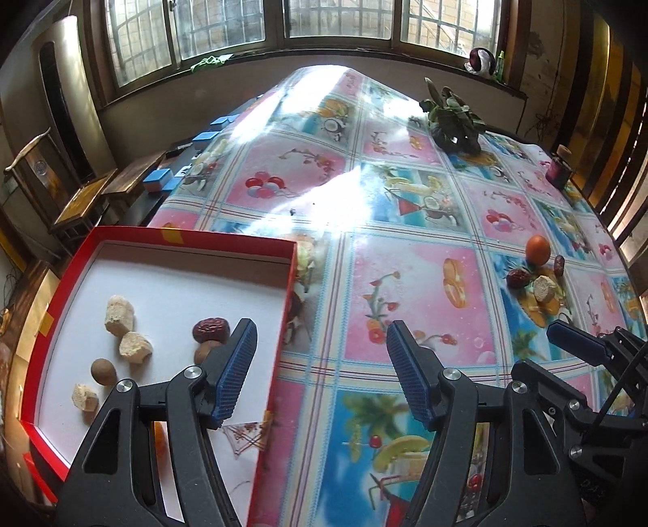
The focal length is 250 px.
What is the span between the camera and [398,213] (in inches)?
10.31

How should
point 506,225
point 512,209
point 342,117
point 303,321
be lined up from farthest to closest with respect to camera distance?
point 342,117, point 512,209, point 506,225, point 303,321

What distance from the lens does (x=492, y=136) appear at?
459mm

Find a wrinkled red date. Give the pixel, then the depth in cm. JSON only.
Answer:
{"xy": [211, 329], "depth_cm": 15.8}

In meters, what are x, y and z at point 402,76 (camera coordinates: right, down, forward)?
(0.397, -0.916, 0.914)

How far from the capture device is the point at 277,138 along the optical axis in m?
0.311

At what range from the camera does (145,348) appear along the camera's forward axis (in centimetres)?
14.8

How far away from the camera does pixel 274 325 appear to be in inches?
7.15

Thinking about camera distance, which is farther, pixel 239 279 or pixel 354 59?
pixel 354 59

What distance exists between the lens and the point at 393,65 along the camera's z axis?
874mm

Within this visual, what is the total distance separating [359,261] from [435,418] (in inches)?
6.73

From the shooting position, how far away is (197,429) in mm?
51

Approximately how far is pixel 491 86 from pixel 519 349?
1403 mm

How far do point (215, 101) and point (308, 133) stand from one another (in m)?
1.187

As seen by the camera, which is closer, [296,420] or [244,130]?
[296,420]

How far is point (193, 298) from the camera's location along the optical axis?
0.626 feet

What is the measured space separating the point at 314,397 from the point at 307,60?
132.0cm

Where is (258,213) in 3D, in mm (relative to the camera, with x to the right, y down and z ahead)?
(-69, -56, 265)

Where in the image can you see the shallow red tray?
(283, 316)
